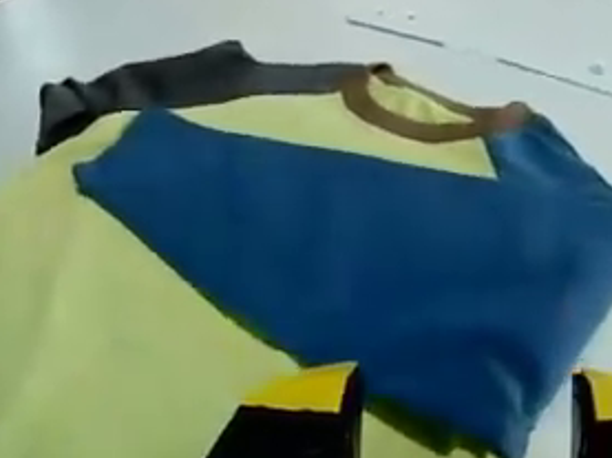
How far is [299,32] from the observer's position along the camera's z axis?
43.6cm

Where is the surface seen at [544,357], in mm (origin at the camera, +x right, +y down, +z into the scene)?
(77, 46, 141)

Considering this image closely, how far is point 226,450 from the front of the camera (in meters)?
0.085

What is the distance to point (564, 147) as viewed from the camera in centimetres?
23.3

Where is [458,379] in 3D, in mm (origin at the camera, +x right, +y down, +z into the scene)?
(47, 51, 144)

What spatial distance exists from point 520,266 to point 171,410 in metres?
0.146

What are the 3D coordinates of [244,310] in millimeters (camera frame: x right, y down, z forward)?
(-26, 32, 185)

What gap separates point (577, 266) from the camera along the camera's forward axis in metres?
0.169

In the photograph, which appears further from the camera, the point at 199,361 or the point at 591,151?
the point at 591,151

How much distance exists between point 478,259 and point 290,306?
78 mm

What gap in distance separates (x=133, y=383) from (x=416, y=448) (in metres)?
0.104

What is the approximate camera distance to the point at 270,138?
0.280 m

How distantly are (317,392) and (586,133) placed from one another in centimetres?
24.4

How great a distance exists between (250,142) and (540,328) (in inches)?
7.51

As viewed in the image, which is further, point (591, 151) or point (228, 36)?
point (228, 36)

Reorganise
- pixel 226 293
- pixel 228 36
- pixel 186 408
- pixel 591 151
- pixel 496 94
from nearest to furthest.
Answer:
1. pixel 186 408
2. pixel 226 293
3. pixel 591 151
4. pixel 496 94
5. pixel 228 36

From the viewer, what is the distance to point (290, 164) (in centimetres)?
25.3

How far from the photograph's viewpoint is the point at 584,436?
0.239ft

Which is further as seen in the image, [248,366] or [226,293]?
[226,293]

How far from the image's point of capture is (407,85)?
31.6cm

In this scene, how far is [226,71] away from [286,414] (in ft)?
1.066

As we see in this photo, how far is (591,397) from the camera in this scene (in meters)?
0.083

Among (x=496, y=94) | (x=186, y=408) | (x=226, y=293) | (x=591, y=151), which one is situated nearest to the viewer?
(x=186, y=408)
